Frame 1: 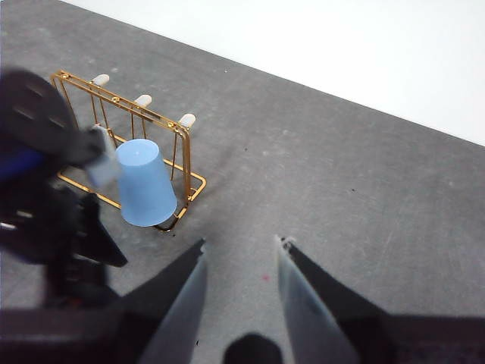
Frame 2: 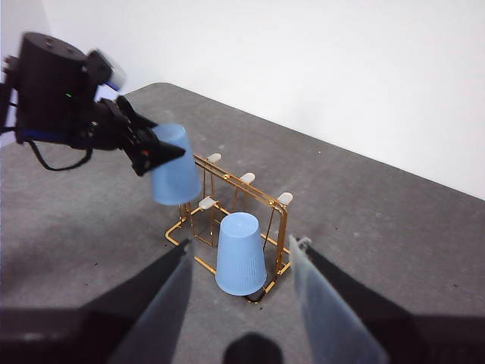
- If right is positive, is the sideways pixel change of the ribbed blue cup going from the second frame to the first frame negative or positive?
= negative
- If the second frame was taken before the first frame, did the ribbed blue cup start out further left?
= no
